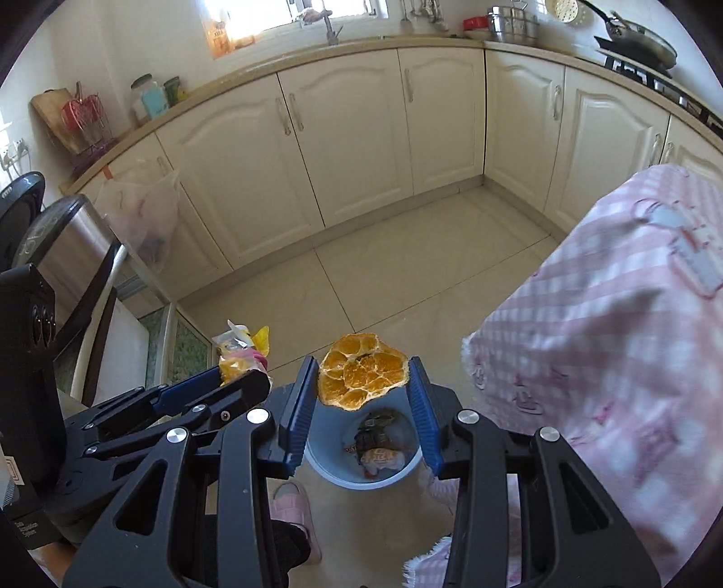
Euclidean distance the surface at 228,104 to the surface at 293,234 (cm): 59.3
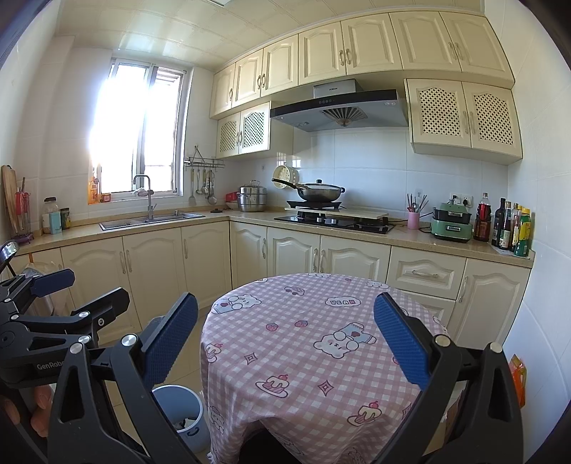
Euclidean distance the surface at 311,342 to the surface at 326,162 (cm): 162.6
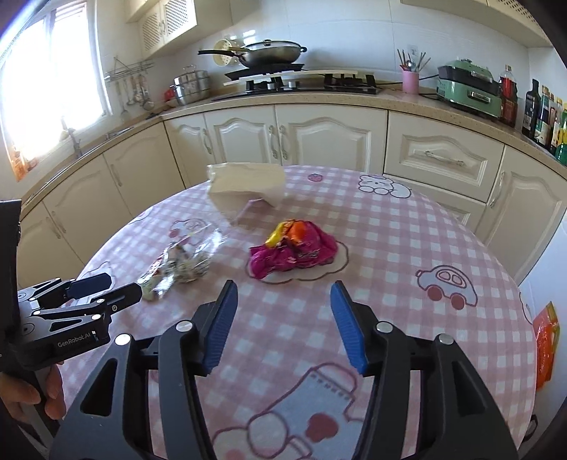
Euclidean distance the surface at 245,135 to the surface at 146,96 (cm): 128.7
